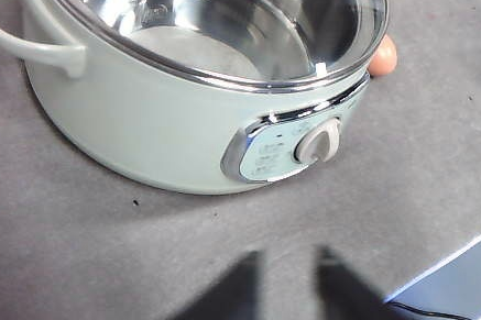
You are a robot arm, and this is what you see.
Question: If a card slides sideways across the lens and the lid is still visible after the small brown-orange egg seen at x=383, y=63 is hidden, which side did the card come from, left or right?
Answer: right

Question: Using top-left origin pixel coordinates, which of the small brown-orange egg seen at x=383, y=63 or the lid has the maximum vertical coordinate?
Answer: the small brown-orange egg

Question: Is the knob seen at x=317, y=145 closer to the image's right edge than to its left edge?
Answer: yes

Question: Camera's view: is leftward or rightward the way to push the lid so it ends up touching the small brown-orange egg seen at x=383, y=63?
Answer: rightward

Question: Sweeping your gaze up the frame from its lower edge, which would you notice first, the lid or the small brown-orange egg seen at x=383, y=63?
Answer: the small brown-orange egg

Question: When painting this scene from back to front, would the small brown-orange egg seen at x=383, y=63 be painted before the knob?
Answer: yes

